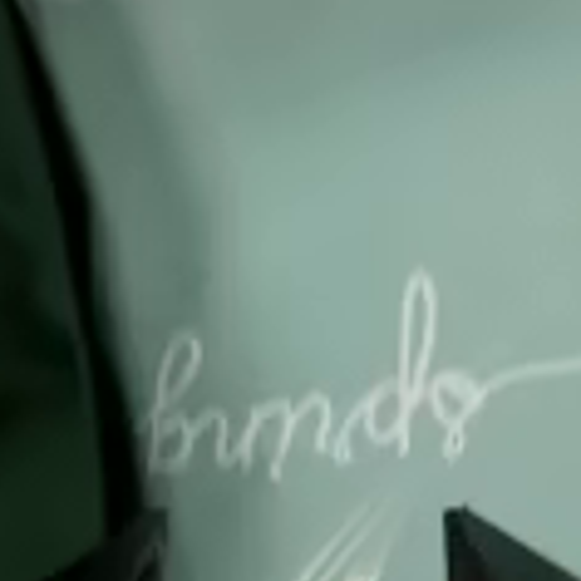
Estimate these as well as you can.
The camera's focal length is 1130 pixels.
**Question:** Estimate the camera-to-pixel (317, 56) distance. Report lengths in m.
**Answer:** Maybe 0.265 m.

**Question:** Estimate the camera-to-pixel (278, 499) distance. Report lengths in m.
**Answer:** Maybe 0.308 m.

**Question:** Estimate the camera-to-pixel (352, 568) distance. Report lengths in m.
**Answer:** Maybe 0.305 m.

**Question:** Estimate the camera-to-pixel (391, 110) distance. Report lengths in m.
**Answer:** Maybe 0.261 m.

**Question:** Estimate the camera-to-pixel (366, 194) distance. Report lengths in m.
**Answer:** Maybe 0.270 m.

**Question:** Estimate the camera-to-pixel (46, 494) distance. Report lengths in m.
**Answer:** Maybe 0.326 m.

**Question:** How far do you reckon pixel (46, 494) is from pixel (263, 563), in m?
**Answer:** approx 0.066 m

